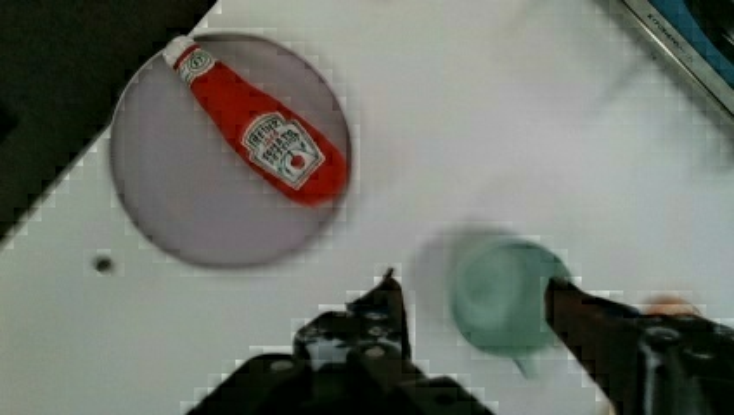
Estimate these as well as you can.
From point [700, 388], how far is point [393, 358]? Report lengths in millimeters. Around 55 millimetres
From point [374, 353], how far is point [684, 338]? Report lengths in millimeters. Around 70 millimetres
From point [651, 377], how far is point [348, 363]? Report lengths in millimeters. Around 69 millimetres
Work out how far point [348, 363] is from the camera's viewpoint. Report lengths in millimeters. Around 108 millimetres
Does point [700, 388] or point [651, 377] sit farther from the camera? Point [651, 377]
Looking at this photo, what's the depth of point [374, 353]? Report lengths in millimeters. Around 108 millimetres
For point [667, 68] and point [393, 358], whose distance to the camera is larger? Point [667, 68]
